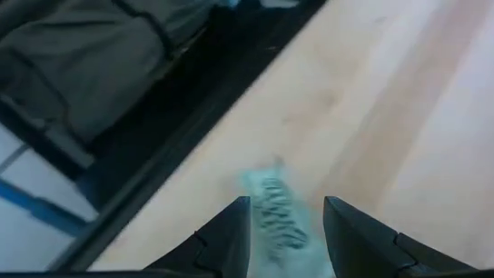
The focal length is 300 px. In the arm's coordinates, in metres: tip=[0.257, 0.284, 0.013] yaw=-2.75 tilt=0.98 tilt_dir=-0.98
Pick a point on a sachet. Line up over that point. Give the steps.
Sachet: pixel (283, 238)
Where the gripper would land: (301, 228)
Offset right in the image ≈ -0.008 m
Offset up in the image ≈ -0.004 m
Image right, in the arm's axes = (cos(yaw), sin(yaw)) = (cos(-2.75), sin(-2.75)) = (-0.924, -0.382)
Image up, in the arm's axes = (-sin(yaw), cos(yaw)) = (0.382, -0.924)
Move = offset right * image right + offset up * image up = -0.008 * (-0.924, -0.382) + (-0.004) * (0.382, -0.924) = (0.006, 0.007) m
New position = tip + move = (0.257, 0.284) + (0.006, 0.007) = (0.263, 0.291) m
Distance to move = sqrt(0.006^2 + 0.007^2) = 0.009 m
Already lined up (within 0.02 m)? 0.009 < 0.02, so yes
